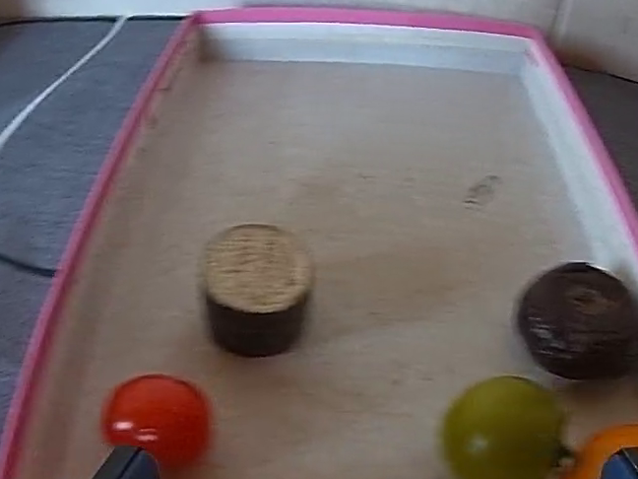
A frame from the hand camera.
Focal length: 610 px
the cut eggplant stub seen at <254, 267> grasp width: 0.031 metres
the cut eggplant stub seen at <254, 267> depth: 0.176 metres
